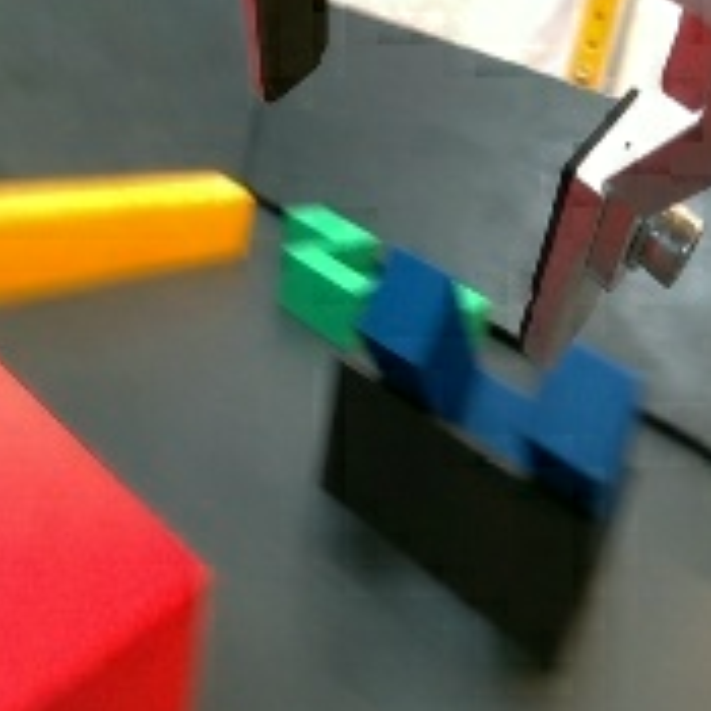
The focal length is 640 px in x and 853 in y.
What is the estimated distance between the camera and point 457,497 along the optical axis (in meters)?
0.254

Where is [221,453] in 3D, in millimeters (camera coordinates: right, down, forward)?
(-61, 33, 295)

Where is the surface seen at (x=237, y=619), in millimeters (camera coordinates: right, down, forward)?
(-41, 69, 225)

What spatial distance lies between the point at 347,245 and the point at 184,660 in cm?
33.1

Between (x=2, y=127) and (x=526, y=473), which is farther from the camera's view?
(x=2, y=127)

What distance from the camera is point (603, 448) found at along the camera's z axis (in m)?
0.202

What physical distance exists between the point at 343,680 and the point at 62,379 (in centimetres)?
18.0

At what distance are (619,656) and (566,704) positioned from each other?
3.9 cm

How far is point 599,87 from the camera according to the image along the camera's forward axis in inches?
23.08

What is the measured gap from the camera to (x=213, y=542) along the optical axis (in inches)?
9.88

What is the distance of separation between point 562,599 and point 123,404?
0.205 metres

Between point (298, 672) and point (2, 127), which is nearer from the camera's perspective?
point (298, 672)

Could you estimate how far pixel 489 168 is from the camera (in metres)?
0.539

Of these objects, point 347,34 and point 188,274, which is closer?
point 188,274

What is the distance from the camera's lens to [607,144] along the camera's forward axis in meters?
0.104

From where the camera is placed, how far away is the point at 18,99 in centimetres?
44.0

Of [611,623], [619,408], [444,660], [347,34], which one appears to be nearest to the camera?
[619,408]

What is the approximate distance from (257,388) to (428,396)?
130 mm

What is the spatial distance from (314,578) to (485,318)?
24.0 cm

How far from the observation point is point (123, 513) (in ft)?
0.544

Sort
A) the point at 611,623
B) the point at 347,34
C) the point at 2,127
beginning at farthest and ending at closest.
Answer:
the point at 347,34, the point at 2,127, the point at 611,623

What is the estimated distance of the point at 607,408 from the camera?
20.5 centimetres

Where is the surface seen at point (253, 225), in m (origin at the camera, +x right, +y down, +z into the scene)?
(-0.087, -0.085, 0.549)
